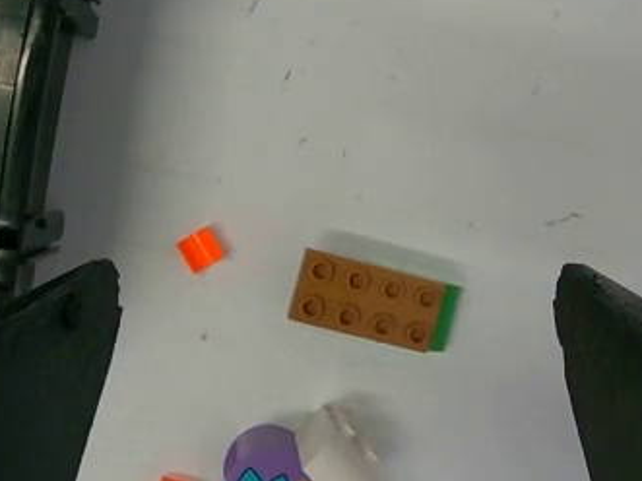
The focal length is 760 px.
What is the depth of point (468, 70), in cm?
36.8
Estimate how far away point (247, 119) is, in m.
0.349
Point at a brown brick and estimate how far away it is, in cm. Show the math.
Location: (377, 299)
Edge pixels: (365, 339), (383, 265)
Span in the image = √((383 − 365)² + (339 − 265)²) = 76 px
Actual span ≈ 3.3 cm
Depth = focal length × actual span ÷ span in the image = 760 × 3.3 ÷ 76 = 33.0 cm
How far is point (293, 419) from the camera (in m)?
0.353
